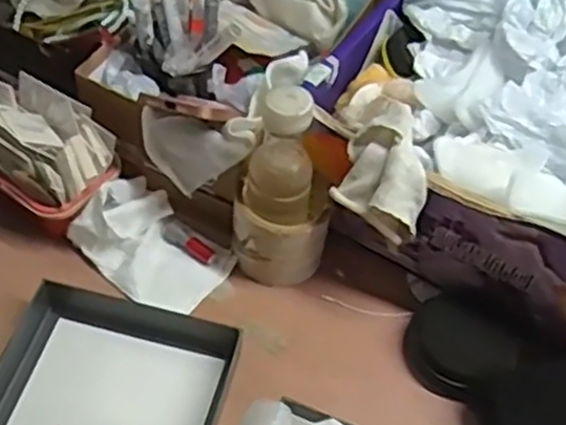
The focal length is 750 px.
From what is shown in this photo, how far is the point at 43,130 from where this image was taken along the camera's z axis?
2.296 feet

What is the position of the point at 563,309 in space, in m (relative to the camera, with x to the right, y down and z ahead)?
(0.236, 0.082, 0.637)

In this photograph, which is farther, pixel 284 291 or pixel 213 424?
pixel 284 291

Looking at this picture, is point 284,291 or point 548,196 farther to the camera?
point 284,291

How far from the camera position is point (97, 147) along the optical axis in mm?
682

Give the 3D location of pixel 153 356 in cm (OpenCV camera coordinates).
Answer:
(-11.2, 12.5, 64.3)

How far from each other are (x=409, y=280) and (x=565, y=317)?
14.8cm

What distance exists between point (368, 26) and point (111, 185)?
0.930 feet

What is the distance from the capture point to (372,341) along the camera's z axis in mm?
667

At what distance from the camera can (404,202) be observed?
60.6 centimetres

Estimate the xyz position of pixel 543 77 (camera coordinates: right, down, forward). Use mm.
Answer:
(228, -118, 678)

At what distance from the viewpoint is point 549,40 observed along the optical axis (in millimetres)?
711

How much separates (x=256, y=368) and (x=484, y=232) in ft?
0.73

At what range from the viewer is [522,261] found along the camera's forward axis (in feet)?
2.05

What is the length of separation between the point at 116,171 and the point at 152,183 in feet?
0.16

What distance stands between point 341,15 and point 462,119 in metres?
0.22

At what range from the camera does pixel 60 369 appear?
0.62 meters

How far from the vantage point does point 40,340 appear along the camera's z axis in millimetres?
639

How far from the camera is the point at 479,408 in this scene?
0.61 metres

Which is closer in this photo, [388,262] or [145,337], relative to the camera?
[145,337]

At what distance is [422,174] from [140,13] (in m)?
0.30
